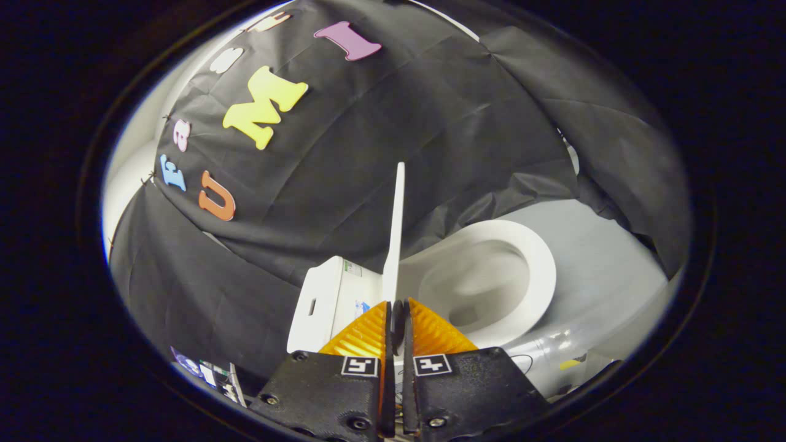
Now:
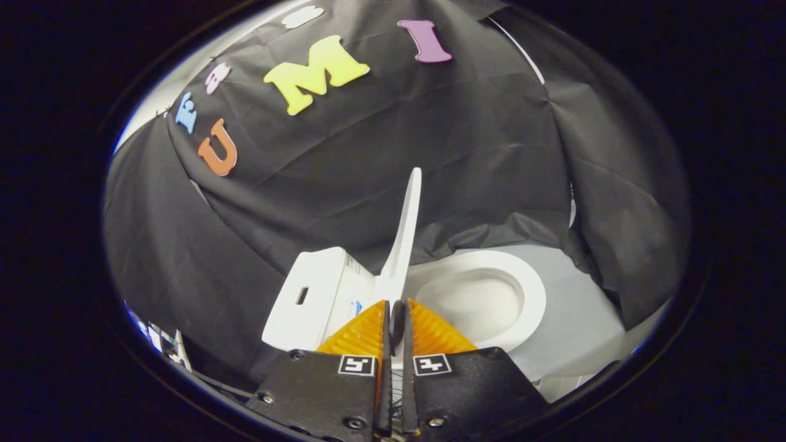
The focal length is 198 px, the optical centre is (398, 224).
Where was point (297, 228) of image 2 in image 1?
[311, 247]
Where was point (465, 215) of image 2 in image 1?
[466, 191]
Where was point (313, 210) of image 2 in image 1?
[320, 227]
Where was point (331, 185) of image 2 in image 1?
[325, 199]
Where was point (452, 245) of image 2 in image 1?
[462, 223]
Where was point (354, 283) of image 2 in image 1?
[356, 286]
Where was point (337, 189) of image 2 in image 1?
[332, 202]
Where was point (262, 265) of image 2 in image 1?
[293, 290]
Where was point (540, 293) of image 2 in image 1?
[548, 259]
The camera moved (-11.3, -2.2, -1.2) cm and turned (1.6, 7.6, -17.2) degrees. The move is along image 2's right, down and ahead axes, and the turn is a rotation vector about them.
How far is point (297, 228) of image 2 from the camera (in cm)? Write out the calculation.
In image 1: (311, 247)
Lens distortion: too large to triangulate
Depth by eye ≈ 115.4 cm
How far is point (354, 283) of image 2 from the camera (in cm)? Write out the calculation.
In image 1: (356, 286)
Lens distortion: too large to triangulate
Depth by eye ≈ 52.5 cm
